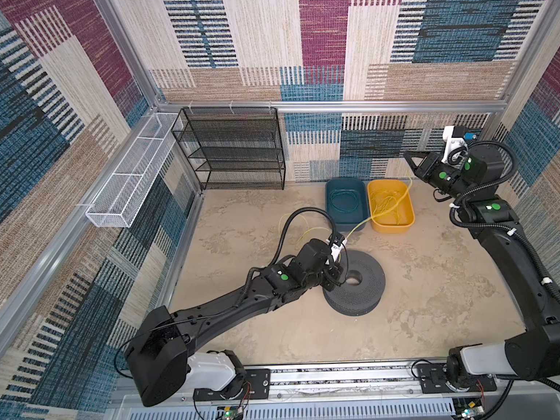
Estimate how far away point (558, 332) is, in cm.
39.4
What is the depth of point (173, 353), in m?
0.396
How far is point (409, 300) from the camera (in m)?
0.900
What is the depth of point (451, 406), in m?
0.713
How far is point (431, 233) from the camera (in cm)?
105.4
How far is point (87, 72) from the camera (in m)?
0.686
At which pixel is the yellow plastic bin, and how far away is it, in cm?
(390, 202), 113.1 cm
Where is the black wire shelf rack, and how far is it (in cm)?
(225, 147), 112.2 cm
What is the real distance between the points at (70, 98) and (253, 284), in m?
0.605
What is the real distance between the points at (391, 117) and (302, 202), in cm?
48.4
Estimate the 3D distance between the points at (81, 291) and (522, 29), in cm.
138.6
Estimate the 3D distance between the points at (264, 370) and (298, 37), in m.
0.955
